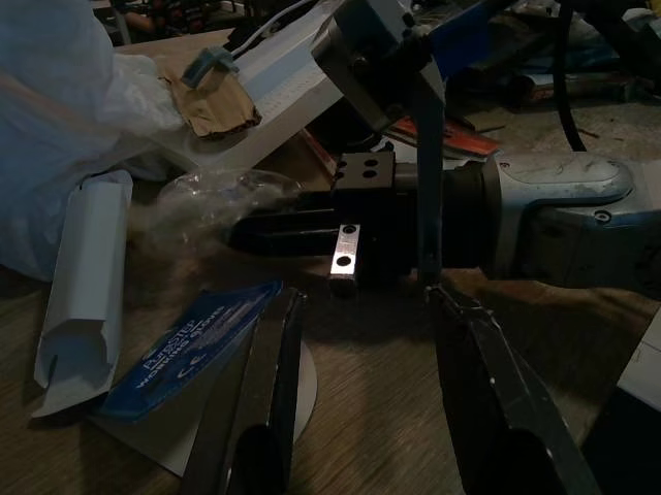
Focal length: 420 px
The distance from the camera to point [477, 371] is 3.0 in.
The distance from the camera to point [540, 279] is 7.6 in.
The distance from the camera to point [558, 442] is 2.5 in.
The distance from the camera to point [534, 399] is 2.7 in.
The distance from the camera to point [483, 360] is 3.0 in.
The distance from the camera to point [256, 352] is 3.1 in.
